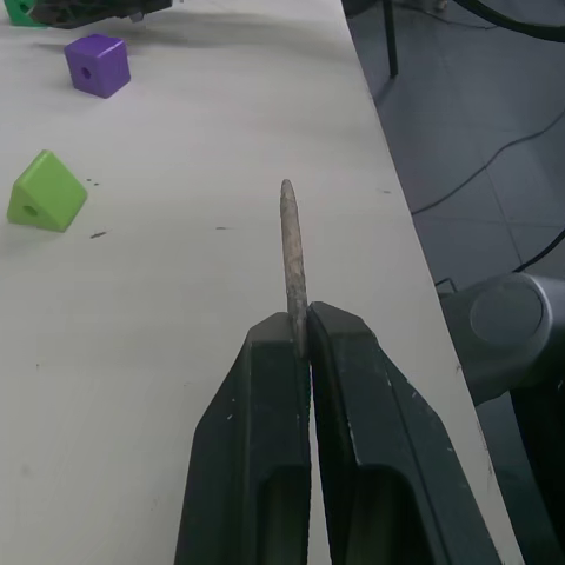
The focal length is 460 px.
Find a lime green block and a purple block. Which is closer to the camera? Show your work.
Lime green block: at (48, 197), depth ≈ 22.7 cm
Purple block: at (98, 58), depth ≈ 29.4 cm
Compare the depths: 22.7 < 29.4
Answer: lime green block
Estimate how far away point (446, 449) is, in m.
0.063
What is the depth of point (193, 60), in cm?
34.7
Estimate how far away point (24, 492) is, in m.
0.158
